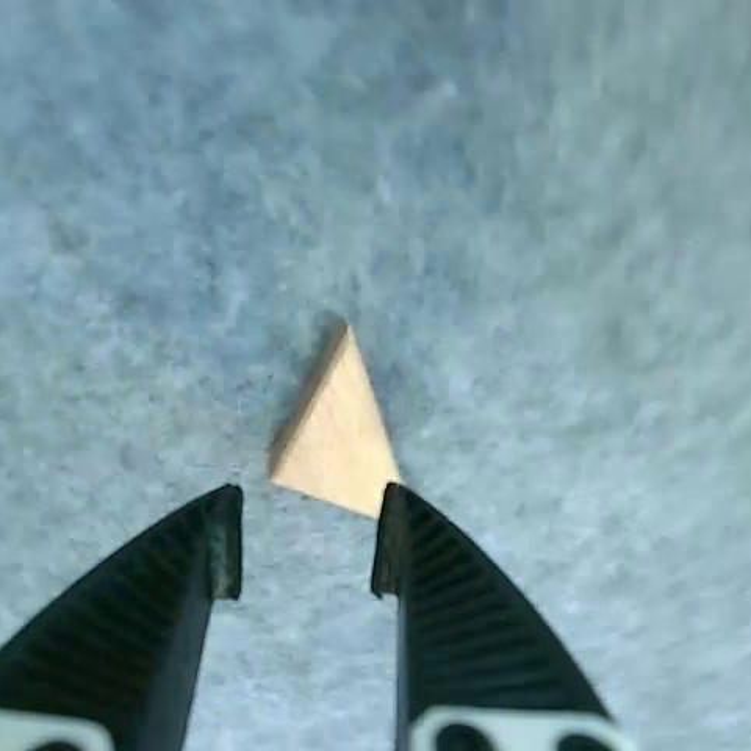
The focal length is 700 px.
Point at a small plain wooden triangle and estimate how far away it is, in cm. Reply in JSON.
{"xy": [330, 454], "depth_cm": 14.6}
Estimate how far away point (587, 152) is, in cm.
12.7
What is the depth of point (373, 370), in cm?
14.0
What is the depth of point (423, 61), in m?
0.119
